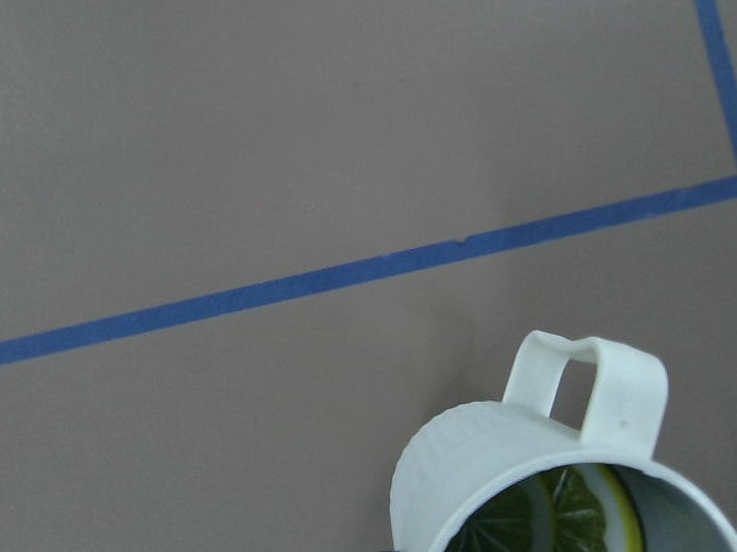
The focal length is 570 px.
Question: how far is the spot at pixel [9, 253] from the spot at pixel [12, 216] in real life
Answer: ~1.6 cm

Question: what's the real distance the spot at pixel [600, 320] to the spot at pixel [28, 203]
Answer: ~25.8 cm

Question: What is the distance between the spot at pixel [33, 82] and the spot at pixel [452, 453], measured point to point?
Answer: ~24.2 cm

